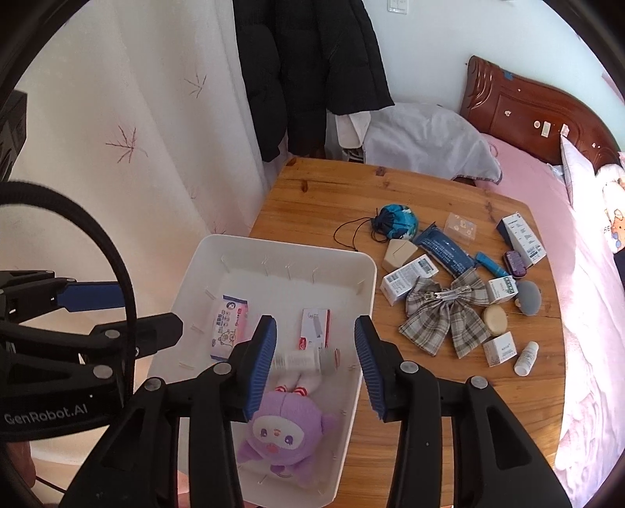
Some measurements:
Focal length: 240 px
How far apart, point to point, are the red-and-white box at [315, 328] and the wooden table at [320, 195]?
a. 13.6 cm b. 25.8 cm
b.
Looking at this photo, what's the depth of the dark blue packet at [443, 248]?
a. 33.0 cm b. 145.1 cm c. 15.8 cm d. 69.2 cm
a.
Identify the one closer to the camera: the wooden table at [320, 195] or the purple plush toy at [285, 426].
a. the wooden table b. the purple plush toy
b.
